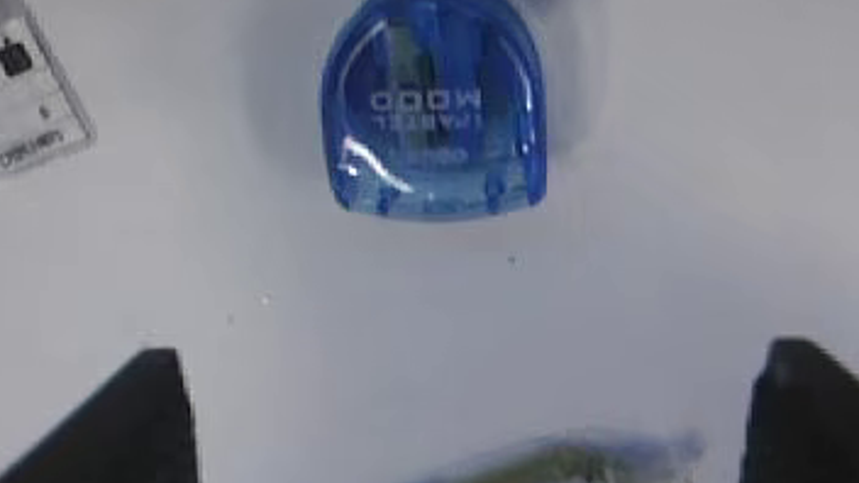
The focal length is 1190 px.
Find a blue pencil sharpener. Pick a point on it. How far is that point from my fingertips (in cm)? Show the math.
Where the fingertips would meet: pixel (461, 378), depth ~ 12.1 cm
Blue pencil sharpener: pixel (433, 86), depth ~ 18.9 cm
Forward = object depth - fingertip depth = 18.9 - 12.1 = 6.8 cm
Right of the fingertips ~ -0.5 cm
Down from the fingertips ~ -3.2 cm
Total distance = sqrt(forward**2 + right**2 + down**2) = sqrt(6.8**2 + (-0.5)**2 + (-3.2)**2) = 7.5 cm
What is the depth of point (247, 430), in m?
0.231
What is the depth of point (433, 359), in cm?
22.3
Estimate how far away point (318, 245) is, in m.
0.219
